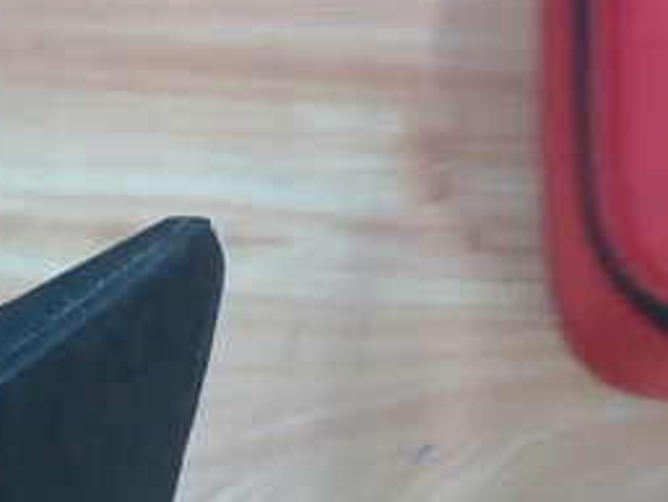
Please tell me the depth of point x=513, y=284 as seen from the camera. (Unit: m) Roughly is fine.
approximately 0.36m
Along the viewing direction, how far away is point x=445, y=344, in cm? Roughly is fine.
approximately 36cm
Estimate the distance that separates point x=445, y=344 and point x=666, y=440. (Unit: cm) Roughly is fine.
approximately 8cm
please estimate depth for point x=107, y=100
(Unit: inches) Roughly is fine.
approximately 15in
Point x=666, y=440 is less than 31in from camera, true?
yes
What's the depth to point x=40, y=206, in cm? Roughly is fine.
approximately 38cm
